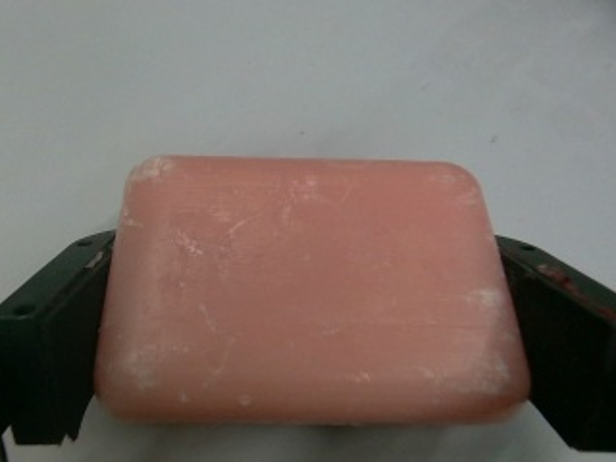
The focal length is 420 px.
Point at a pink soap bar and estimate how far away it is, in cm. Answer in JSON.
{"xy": [308, 301], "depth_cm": 7.1}
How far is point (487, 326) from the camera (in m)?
0.071
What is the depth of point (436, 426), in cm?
9.2
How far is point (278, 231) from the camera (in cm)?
7.6
